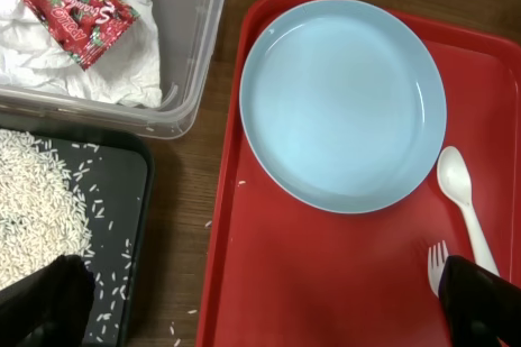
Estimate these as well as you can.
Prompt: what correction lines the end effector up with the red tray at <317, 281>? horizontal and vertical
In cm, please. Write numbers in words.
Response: right by four centimetres; down by sixteen centimetres

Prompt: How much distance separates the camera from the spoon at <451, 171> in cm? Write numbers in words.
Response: thirty-three centimetres

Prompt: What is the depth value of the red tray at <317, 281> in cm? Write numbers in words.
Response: thirty centimetres

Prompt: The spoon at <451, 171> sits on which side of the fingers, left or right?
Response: right

